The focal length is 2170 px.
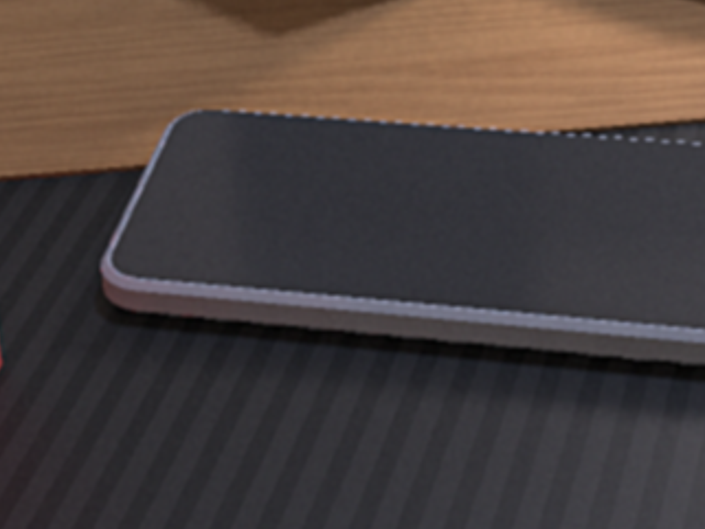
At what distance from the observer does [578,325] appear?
1.371 ft

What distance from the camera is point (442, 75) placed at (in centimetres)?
50.8

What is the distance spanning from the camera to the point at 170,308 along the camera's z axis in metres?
0.434

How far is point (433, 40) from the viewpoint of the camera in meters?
0.521

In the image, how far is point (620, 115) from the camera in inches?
19.34
